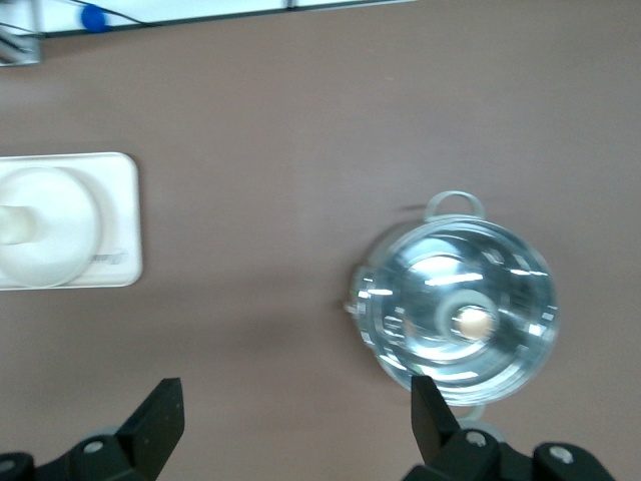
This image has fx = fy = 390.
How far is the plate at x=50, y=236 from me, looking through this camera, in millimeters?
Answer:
Approx. 638 mm
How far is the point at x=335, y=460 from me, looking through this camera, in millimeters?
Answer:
Approx. 641 mm
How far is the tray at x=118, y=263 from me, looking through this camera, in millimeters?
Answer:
Approx. 637 mm
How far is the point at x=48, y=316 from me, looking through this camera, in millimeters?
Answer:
Approx. 650 mm
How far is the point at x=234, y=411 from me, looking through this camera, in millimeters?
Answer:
Approx. 645 mm
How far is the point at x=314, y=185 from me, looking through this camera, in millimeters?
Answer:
Approx. 623 mm
